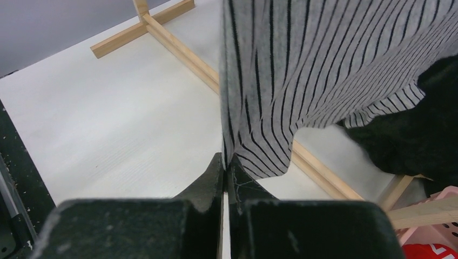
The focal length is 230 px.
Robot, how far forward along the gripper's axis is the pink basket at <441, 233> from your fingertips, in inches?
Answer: Close to 0.8 inches.
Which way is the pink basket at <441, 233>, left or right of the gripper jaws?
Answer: The answer is right.
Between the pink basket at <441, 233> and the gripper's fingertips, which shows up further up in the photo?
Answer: The gripper's fingertips are further up in the photo.
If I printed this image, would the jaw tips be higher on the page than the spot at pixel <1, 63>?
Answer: No.
